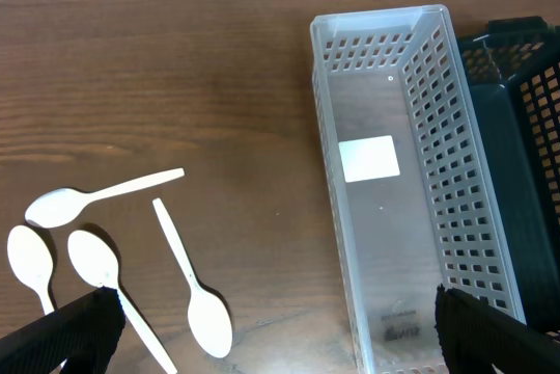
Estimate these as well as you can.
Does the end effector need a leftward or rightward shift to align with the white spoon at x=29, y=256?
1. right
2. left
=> 2
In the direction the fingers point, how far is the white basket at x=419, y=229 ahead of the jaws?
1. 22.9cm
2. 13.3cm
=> 1
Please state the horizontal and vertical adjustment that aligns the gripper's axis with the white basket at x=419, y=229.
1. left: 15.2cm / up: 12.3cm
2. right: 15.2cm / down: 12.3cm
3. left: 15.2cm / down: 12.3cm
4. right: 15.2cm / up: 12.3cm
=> 2
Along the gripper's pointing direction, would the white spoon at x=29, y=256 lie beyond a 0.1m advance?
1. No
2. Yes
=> 2
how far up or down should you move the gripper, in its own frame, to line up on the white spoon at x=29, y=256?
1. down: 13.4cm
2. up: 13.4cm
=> 1
